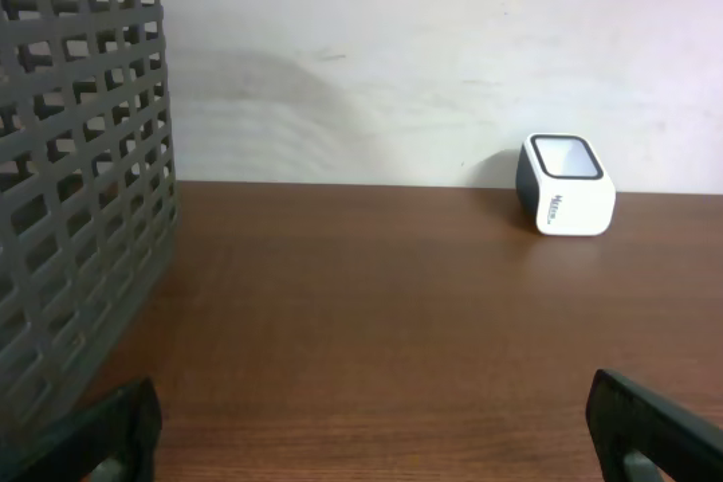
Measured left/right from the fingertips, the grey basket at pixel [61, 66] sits 167 millimeters left.
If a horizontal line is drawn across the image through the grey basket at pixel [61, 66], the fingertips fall below it.
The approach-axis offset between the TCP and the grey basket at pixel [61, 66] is 174 millimeters.
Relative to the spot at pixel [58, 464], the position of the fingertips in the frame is higher.
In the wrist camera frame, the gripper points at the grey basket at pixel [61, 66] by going up.
